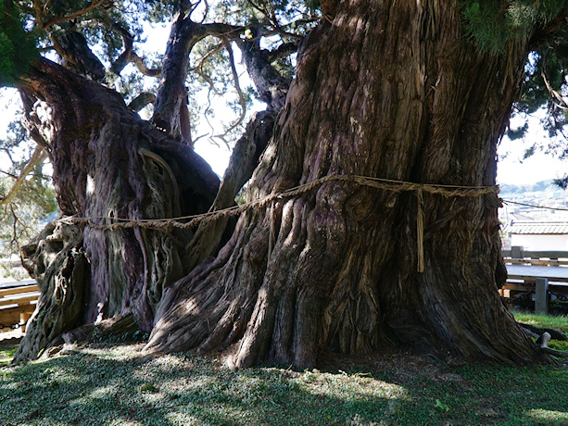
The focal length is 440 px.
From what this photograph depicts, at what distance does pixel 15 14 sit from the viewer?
99.7 inches

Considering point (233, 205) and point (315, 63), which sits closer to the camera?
point (315, 63)

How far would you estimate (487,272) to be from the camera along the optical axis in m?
3.62

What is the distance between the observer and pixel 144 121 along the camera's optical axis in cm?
567

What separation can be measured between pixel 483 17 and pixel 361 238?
172 centimetres

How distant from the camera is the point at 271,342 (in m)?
3.26

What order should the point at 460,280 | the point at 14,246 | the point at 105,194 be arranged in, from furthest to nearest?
the point at 14,246 > the point at 105,194 > the point at 460,280

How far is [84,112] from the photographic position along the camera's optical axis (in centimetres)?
540

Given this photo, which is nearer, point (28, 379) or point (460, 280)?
point (28, 379)

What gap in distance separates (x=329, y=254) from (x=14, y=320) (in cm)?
594

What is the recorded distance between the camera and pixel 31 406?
2.59 m

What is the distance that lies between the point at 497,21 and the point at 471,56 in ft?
2.76

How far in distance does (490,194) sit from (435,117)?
875 millimetres

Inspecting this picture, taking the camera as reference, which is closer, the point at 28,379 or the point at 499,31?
the point at 499,31

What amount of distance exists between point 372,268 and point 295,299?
0.75 m

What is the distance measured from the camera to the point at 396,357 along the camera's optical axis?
3352 millimetres

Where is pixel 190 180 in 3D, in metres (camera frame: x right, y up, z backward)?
(-1.20, 0.42, -5.59)

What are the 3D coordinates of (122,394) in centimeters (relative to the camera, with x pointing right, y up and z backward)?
(-100, -113, -271)

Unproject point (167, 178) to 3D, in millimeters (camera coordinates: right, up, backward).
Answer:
(-1377, 409, -5158)

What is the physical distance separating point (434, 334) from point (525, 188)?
63843mm

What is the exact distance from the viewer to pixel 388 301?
12.2 feet

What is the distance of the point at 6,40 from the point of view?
2290mm

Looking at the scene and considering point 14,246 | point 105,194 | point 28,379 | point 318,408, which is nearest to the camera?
point 318,408
